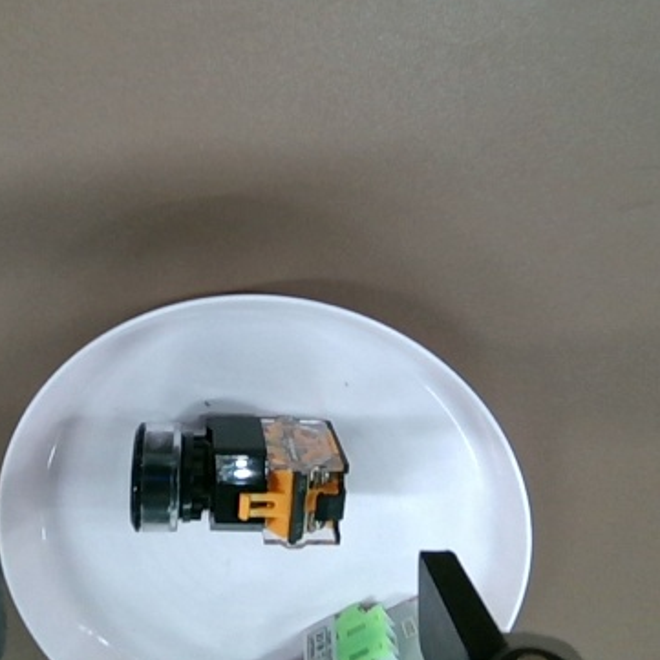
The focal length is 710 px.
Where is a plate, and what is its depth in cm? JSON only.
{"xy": [161, 624], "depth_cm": 27.5}
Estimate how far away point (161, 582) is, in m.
0.270
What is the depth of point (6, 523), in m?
0.250
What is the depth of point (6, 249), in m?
0.241
